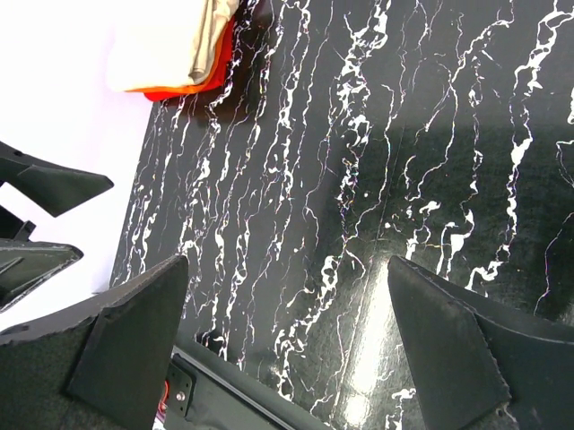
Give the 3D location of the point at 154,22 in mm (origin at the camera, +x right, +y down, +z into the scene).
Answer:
(-237, -342, 607)

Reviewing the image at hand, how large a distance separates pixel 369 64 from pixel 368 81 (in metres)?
0.02

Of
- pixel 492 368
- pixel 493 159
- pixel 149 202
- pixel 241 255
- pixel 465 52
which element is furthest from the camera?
pixel 149 202

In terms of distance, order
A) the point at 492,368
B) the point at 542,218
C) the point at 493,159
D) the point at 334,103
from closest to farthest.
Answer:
the point at 492,368 → the point at 542,218 → the point at 493,159 → the point at 334,103

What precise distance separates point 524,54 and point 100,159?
78.2 cm

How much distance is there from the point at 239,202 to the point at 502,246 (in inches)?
14.88

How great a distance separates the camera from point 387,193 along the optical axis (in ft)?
1.41

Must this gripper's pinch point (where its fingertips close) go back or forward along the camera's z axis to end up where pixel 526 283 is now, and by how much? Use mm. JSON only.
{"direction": "forward", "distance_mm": 182}

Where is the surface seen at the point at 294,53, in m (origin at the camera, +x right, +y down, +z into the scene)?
(0.006, -0.262, 0.552)

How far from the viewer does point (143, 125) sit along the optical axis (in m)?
0.80

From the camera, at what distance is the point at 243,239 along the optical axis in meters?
0.56

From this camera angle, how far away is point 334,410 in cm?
42.7

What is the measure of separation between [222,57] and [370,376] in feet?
1.88

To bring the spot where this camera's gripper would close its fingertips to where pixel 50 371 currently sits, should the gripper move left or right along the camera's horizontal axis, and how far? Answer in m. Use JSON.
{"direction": "left", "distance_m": 0.043}

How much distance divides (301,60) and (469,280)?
0.40 metres

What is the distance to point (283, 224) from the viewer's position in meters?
0.52

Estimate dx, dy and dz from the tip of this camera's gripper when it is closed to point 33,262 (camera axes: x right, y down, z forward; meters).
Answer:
(-0.181, 0.011, 0.098)

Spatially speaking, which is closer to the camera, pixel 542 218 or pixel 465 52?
pixel 542 218

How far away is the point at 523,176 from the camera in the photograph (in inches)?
13.61

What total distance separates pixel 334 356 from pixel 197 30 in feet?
1.72

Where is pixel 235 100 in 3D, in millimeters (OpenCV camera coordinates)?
(-97, -208, 618)

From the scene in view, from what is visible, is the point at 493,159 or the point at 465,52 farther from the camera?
the point at 465,52

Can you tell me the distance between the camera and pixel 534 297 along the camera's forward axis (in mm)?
327

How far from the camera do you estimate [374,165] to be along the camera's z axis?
0.44 m

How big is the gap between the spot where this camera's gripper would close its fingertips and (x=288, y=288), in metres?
0.35

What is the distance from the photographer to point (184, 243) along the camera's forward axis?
25.35 inches
